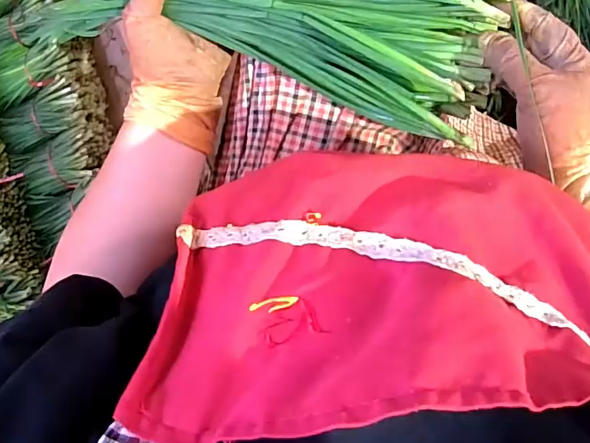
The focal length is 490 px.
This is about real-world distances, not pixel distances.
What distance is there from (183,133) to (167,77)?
40 mm

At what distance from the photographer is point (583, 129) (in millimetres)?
236

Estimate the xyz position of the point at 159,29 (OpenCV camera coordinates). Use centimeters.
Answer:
(-8.7, -12.6, 29.4)

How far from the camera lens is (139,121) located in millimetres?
317

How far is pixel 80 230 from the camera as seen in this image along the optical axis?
1.013 ft

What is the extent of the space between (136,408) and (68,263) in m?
0.197

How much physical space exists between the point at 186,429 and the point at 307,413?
38 mm

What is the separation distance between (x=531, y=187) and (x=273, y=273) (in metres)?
0.117

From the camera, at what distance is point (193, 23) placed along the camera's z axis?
305 mm

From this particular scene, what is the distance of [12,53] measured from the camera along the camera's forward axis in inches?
27.76

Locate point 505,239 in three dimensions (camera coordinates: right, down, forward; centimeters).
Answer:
(8.2, 0.8, 17.8)

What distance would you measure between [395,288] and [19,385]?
0.131 m

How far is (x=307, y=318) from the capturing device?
159 mm

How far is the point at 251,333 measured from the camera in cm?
15.8

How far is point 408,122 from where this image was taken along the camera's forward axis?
0.299m

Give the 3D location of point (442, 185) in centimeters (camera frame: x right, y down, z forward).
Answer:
(6.1, -1.4, 19.4)

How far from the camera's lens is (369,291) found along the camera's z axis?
164 millimetres
